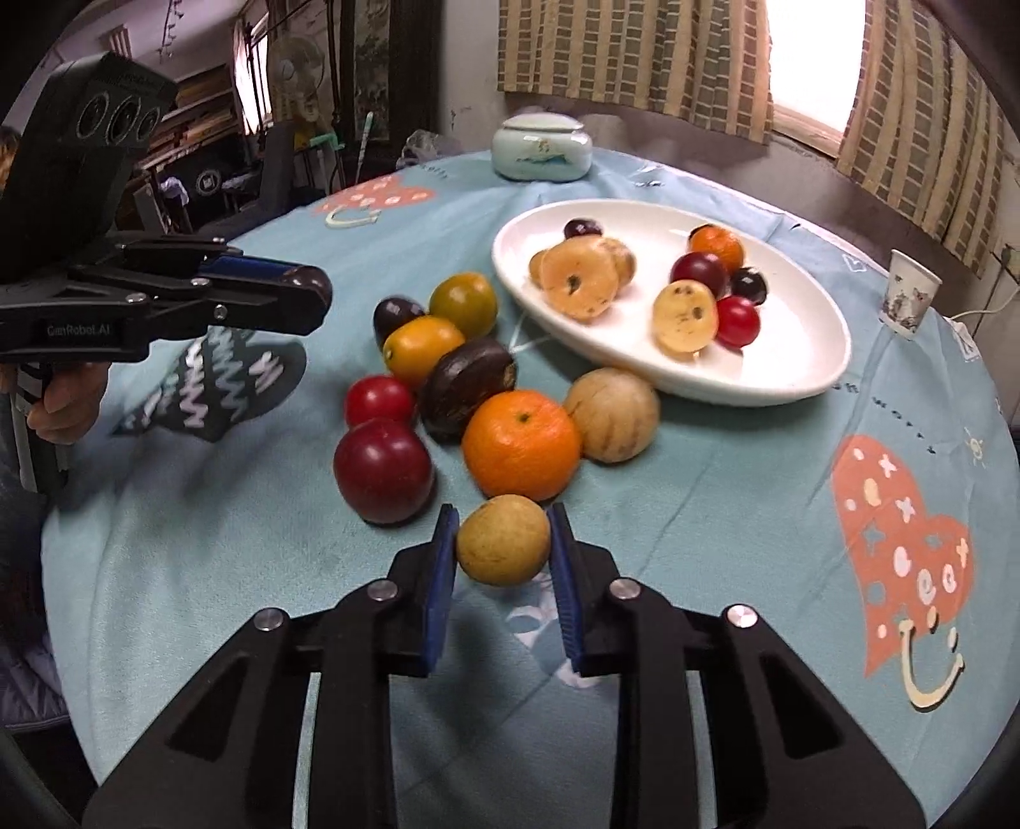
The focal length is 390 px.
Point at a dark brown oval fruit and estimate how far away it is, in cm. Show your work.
Position in the image: (479, 370)
Endpoints: (423, 423), (504, 348)
Size in the image = sqrt((504 - 423)^2 + (423 - 348)^2) = 110 px
Physical size ≈ 4.6 cm
Distance from the camera = focal length * physical size / size in the image = 390 * 4.6 / 110 = 16.3 cm
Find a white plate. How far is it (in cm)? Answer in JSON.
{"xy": [798, 355], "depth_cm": 20.4}
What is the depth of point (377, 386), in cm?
16.3
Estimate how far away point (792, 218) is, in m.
0.409
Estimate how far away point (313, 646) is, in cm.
6.3
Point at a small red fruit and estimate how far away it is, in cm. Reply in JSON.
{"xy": [384, 470], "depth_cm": 12.8}
